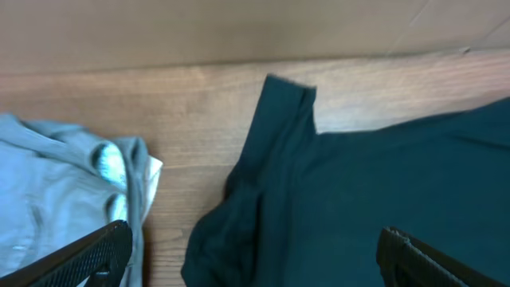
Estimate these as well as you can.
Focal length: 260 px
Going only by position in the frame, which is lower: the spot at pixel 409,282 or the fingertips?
In the frame, the spot at pixel 409,282 appears lower than the fingertips.
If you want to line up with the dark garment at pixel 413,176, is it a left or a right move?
Right, no doubt.
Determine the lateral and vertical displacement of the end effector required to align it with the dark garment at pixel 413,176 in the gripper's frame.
Go 8.8 in right and 5.1 in down.
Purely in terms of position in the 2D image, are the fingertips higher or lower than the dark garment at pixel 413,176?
In the 2D image, the fingertips appear lower than the dark garment at pixel 413,176.
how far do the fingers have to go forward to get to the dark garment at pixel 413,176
The dark garment at pixel 413,176 is 9.3 in ahead.
